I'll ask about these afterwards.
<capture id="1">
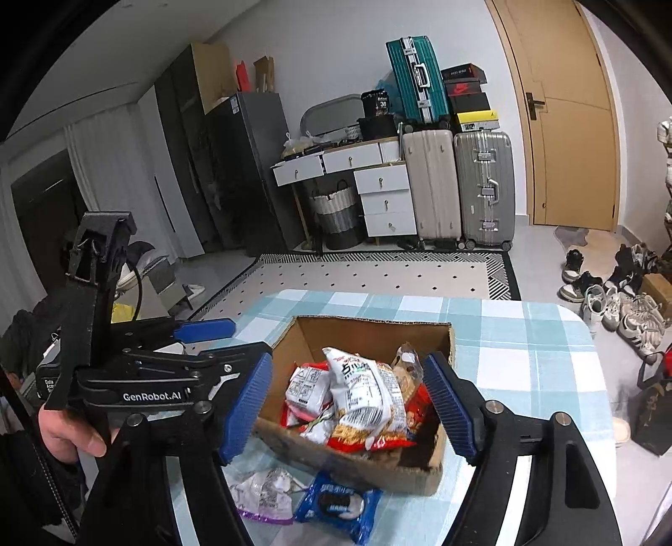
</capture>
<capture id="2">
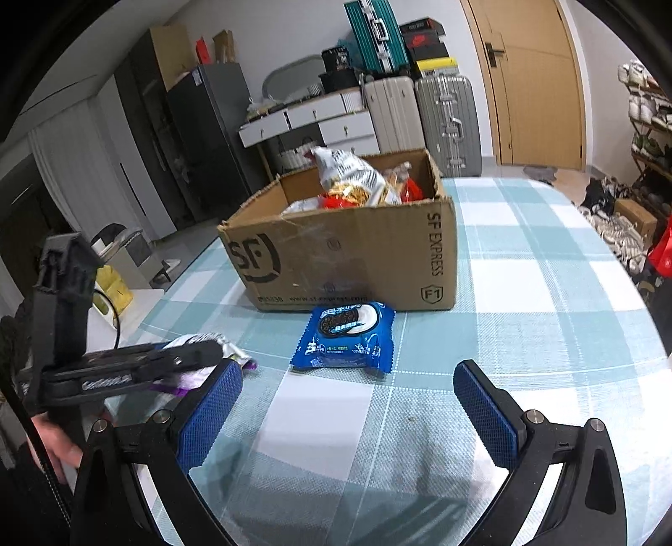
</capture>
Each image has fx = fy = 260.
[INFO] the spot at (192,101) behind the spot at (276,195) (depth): 100.5cm
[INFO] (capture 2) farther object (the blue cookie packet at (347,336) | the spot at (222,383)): the blue cookie packet at (347,336)
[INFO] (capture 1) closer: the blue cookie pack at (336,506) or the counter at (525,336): the blue cookie pack
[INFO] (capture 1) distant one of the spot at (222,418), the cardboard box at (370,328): the cardboard box at (370,328)
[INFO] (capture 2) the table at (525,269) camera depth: 21.2cm
